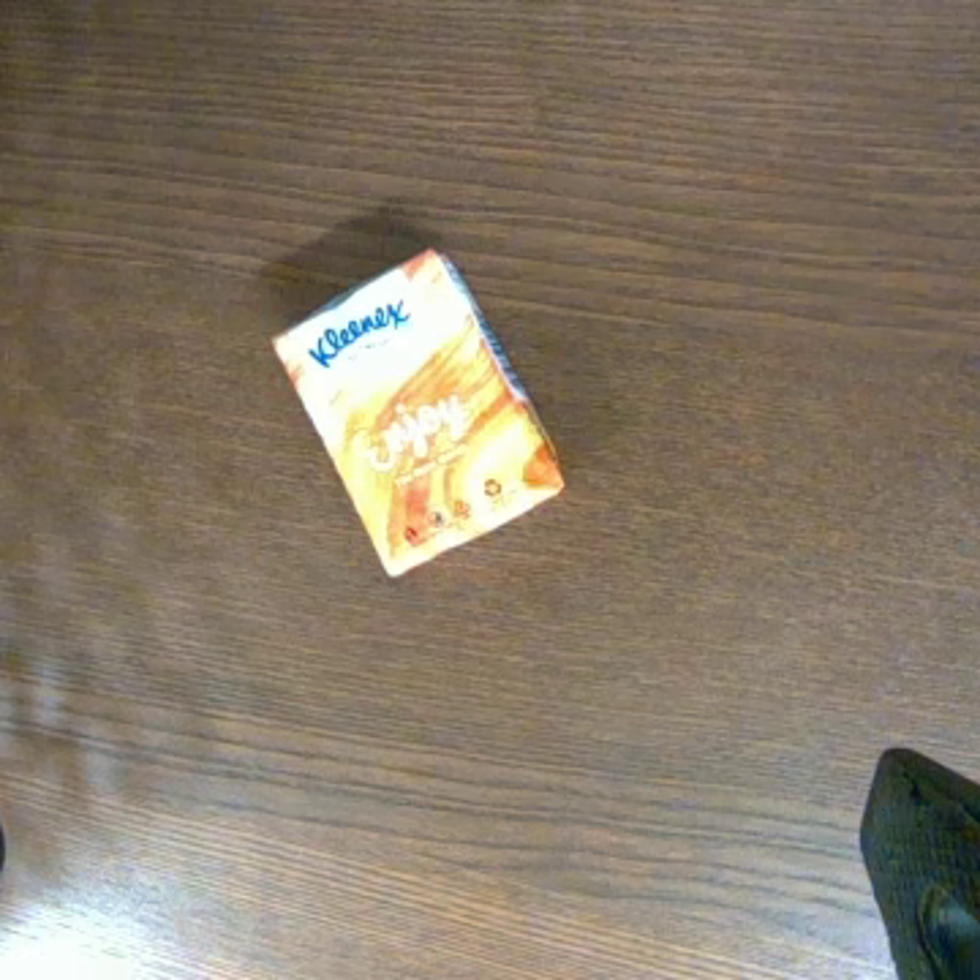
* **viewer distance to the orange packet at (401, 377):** 23.7 centimetres.
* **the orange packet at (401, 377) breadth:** 5.3 centimetres.
